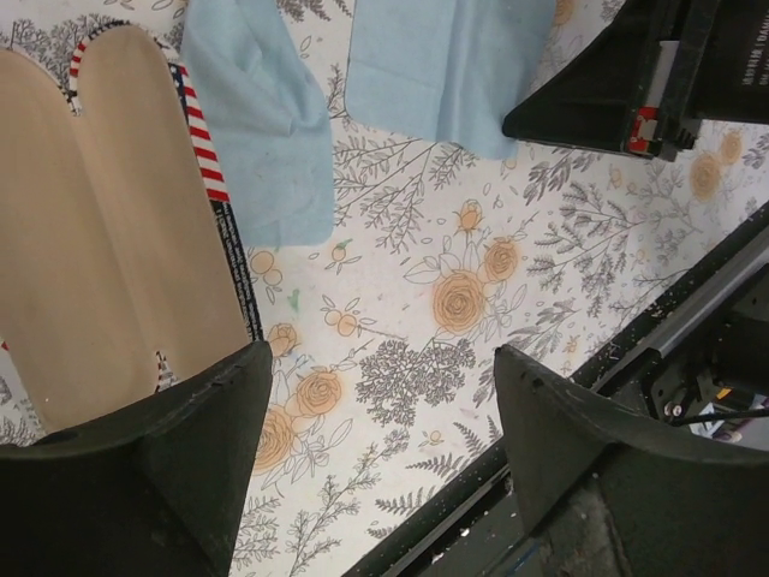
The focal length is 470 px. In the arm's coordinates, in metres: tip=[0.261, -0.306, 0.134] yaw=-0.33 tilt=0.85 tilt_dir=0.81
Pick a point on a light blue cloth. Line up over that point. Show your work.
Light blue cloth: at (439, 71)
Going straight down, the gripper lands at: (286, 304)
Error right in the image ≈ 0.090 m
Error up in the image ≈ 0.135 m
Image right, in the arm's axes = (cos(yaw), sin(yaw)) = (cos(-0.33), sin(-0.33)) = (0.946, -0.324)
Image up, in the arm's axes = (-sin(yaw), cos(yaw)) = (0.324, 0.946)
Move = error right × image right + error up × image up = 0.090 × (0.946, -0.324) + 0.135 × (0.324, 0.946) = (0.129, 0.099) m
New position = tip + move = (0.261, -0.306) + (0.129, 0.099) = (0.390, -0.207) m
Distance to move = √(0.129² + 0.099²) = 0.163 m
Lined up to begin with (within 0.02 m)? 0.163 ≥ 0.02, so no
